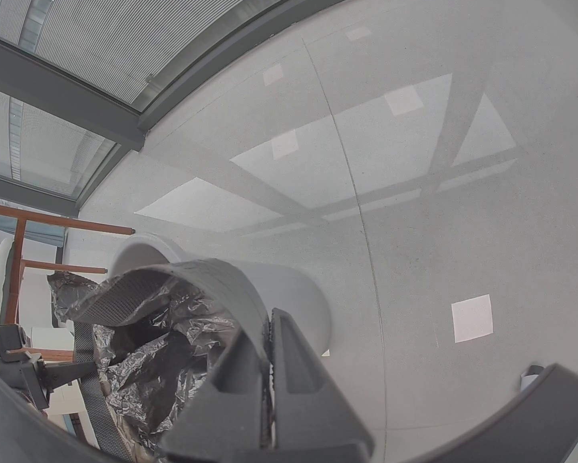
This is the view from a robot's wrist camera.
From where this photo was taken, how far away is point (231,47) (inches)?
18.7 in
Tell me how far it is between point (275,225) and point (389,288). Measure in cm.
21.0 cm
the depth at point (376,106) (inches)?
12.0 in
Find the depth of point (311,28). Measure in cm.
39.2 cm
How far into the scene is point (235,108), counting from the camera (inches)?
18.6 in
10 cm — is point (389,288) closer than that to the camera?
nope
